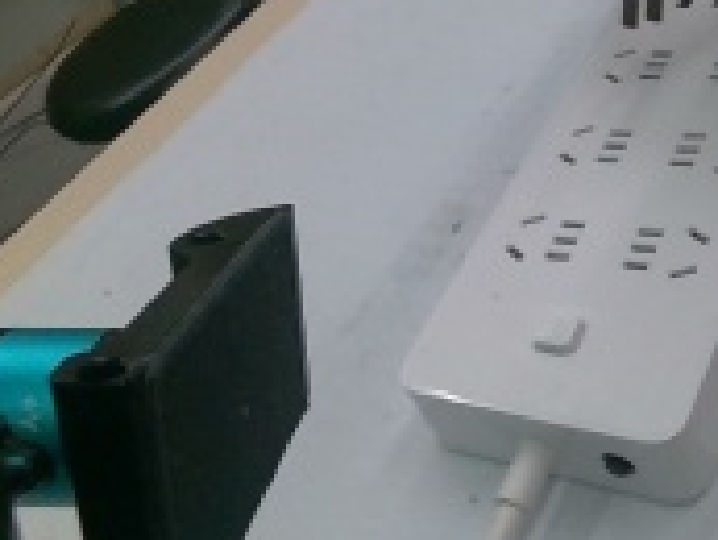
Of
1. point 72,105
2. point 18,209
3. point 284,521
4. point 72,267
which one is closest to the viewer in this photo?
point 284,521

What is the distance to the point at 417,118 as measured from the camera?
401mm

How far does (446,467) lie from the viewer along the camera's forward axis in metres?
0.267

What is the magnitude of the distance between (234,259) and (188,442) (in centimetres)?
2.0

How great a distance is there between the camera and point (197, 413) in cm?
8.3

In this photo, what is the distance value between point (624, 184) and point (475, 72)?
155mm

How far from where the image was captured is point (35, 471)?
0.265ft

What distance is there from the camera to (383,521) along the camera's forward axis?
265 mm

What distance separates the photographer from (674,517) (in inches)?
8.72

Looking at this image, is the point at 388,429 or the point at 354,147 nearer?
the point at 388,429

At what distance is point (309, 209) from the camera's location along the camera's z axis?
38.9 centimetres

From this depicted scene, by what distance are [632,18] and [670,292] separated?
12.8 cm

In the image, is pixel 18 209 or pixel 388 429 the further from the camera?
pixel 18 209

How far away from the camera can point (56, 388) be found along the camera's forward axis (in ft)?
0.250

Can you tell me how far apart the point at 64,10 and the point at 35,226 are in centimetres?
159.3

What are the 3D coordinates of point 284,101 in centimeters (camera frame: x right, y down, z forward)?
(-3.5, -8.4, 46.5)

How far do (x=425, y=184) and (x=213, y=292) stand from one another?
11.11 inches

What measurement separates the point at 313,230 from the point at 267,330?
0.281m

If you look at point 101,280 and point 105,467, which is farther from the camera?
point 101,280

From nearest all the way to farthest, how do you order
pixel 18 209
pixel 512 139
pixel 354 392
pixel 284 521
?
pixel 284 521, pixel 354 392, pixel 512 139, pixel 18 209

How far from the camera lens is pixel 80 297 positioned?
1.384 ft

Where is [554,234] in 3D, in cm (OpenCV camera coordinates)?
(6.0, -1.1, 26.9)

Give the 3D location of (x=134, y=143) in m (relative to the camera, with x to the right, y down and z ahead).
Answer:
(-0.116, -0.068, 0.512)
